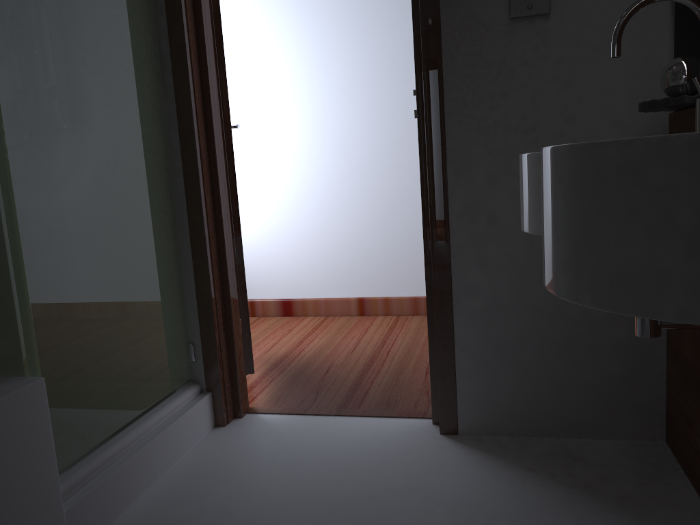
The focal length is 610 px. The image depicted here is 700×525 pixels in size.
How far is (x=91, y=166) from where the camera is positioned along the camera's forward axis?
5.30 feet

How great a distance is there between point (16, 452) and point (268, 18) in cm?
284

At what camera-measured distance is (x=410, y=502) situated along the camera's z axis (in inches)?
61.6

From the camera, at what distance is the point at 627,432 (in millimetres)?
1816

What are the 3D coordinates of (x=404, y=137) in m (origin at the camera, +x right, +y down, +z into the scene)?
(0.30, -0.70, 3.39)

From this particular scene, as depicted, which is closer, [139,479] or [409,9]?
[139,479]

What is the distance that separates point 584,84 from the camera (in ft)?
5.55

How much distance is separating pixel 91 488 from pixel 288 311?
2.23 meters

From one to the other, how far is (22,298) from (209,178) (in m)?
0.85

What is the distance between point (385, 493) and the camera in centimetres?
162

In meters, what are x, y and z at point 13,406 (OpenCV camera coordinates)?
(-0.70, 0.30, 1.25)

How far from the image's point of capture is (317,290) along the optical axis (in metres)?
3.65

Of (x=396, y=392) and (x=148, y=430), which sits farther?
(x=396, y=392)

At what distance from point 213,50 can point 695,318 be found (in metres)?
1.88

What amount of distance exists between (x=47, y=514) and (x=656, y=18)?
6.38 feet

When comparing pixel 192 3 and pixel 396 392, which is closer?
pixel 192 3

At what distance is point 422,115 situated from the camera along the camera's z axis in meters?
1.88

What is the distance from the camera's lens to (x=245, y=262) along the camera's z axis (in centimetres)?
373

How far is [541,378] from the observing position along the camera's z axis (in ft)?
6.07

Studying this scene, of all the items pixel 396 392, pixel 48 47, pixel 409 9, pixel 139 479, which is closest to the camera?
pixel 48 47

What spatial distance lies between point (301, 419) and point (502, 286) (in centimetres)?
86

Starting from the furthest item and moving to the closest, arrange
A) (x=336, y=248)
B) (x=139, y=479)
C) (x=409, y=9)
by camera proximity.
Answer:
(x=336, y=248)
(x=409, y=9)
(x=139, y=479)

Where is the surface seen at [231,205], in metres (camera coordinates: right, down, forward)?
(-0.42, -0.20, 2.17)
